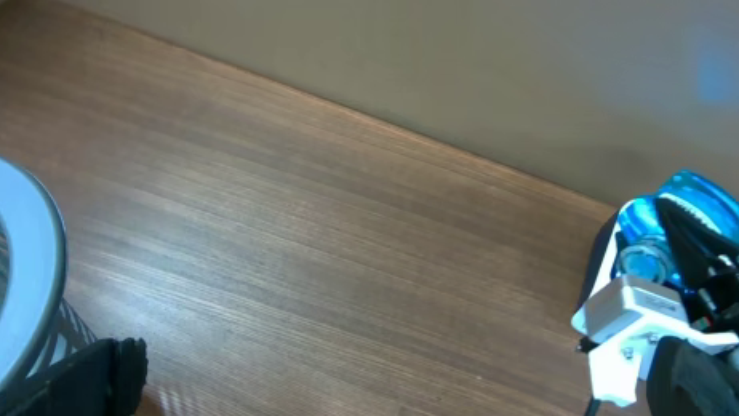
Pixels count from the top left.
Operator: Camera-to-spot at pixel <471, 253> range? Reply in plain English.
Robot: I'd estimate 53.1 cm.
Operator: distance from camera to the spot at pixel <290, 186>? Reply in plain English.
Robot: Looks like 55.6 cm.
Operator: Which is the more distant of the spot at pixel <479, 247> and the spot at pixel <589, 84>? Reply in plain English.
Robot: It would be the spot at pixel <479, 247>.
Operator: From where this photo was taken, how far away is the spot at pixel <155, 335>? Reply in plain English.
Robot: Roughly 47.2 cm from the viewpoint.
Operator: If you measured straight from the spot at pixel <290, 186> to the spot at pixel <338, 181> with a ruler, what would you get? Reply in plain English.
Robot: 5.1 cm or so.
